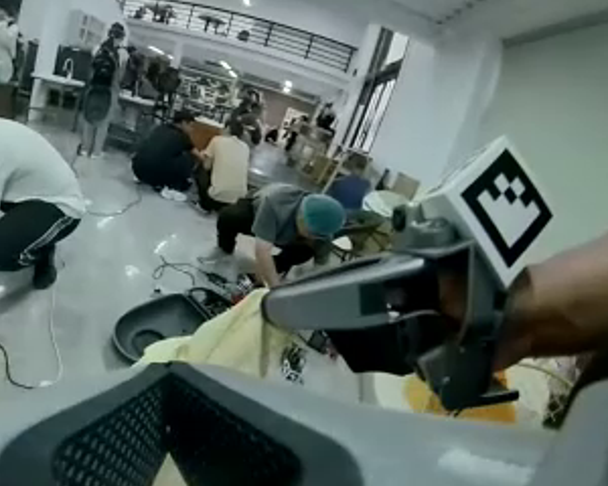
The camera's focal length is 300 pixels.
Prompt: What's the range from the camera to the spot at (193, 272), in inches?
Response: 71.4 inches.

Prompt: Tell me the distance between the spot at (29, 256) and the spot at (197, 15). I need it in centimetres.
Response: 659.2 centimetres.

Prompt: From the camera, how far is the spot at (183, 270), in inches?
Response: 70.2 inches.

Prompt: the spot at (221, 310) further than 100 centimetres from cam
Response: Yes.

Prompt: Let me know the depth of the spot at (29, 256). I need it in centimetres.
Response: 77.5 centimetres.

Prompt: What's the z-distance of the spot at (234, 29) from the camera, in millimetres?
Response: 5501 millimetres.

